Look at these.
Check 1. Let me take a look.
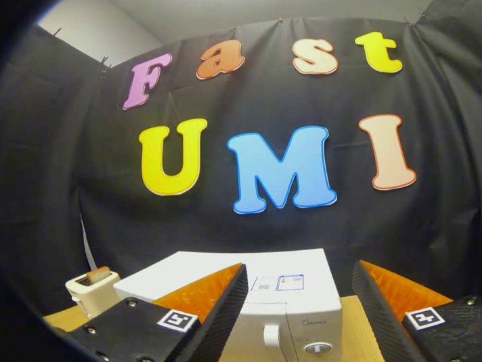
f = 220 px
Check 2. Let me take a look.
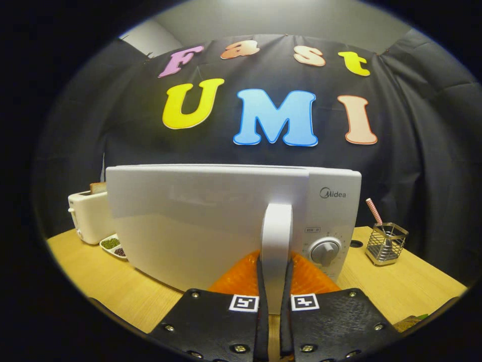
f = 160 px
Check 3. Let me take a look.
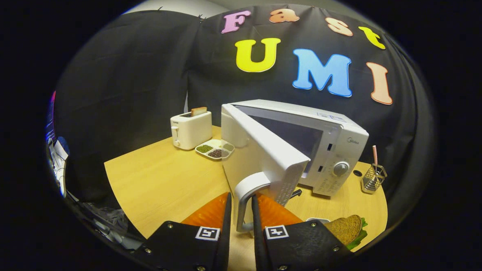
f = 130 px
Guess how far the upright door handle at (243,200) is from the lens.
~126 mm

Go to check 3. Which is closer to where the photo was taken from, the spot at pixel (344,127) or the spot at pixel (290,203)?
the spot at pixel (344,127)

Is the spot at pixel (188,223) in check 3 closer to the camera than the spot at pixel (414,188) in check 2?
yes

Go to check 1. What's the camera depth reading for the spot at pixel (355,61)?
~681 mm

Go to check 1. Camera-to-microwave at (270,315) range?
~240 mm

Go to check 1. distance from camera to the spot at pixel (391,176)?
~590 mm

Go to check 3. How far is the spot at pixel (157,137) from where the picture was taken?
~973 mm

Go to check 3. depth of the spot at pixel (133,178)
~335 mm

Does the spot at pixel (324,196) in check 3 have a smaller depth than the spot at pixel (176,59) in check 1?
yes

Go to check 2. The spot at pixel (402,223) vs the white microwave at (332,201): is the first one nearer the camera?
no

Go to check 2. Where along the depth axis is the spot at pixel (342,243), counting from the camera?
~155 mm

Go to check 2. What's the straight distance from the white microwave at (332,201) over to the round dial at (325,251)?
~67 mm

